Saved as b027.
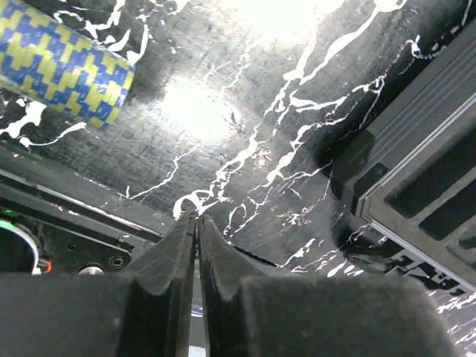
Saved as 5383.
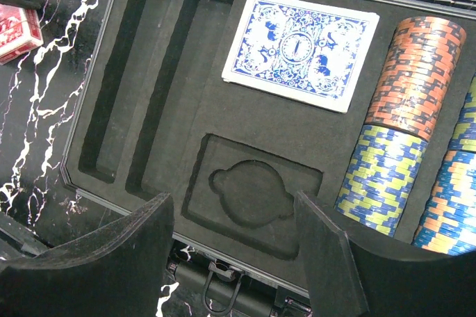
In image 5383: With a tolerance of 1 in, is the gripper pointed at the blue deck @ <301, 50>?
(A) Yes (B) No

(B) No

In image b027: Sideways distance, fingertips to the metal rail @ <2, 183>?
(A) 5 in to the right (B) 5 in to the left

(B) 5 in to the left

